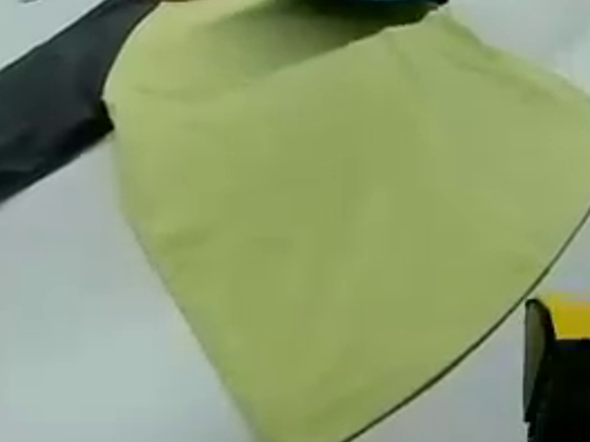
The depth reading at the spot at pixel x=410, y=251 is 240 mm.
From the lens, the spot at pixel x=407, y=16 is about 406 mm away.
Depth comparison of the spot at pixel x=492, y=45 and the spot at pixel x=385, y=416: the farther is the spot at pixel x=492, y=45.
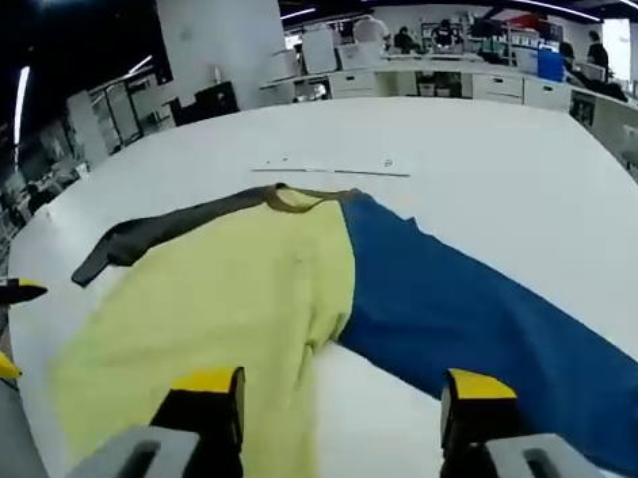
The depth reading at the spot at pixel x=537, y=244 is 232 mm.
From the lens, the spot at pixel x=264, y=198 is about 394 mm away.
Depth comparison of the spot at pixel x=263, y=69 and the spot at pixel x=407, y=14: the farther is the spot at pixel x=407, y=14.
